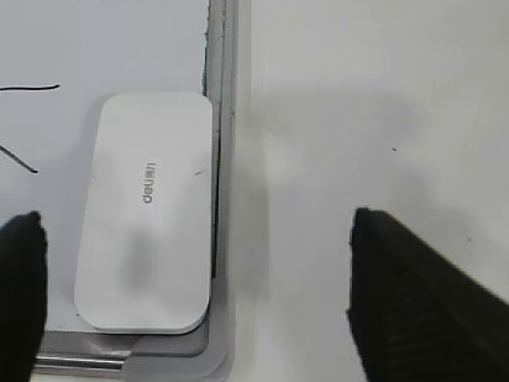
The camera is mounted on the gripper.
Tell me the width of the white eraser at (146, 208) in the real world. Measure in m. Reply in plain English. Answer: My estimate is 0.058 meters.
